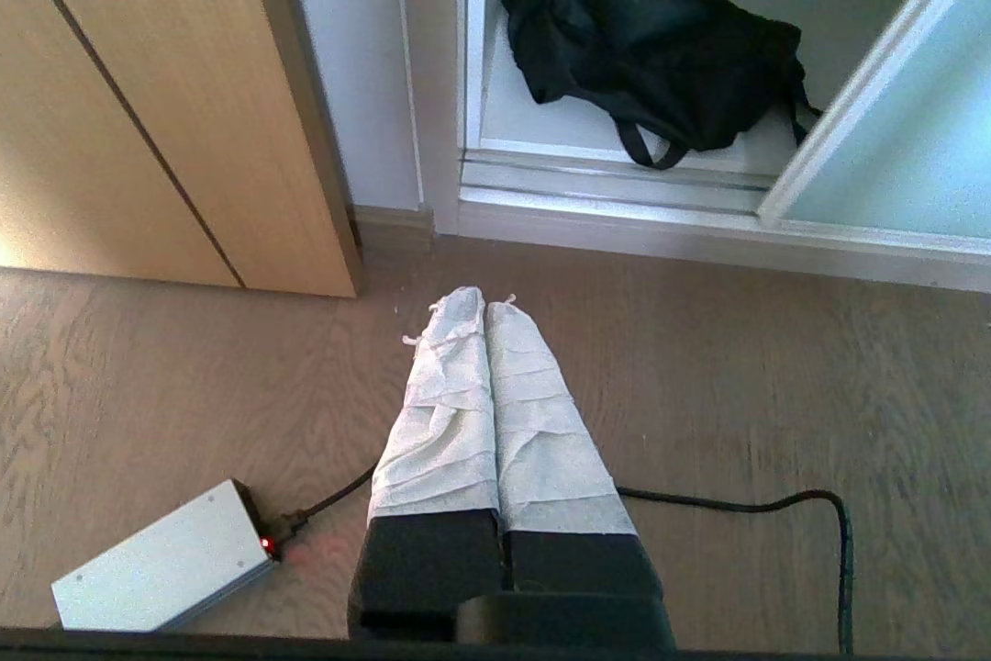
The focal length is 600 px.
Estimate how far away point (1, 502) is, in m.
0.728
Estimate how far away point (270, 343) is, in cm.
79.7
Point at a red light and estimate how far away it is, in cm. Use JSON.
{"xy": [266, 543], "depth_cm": 64.5}
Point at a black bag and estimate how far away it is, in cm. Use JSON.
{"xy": [651, 64], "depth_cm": 77.7}
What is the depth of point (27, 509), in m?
0.723
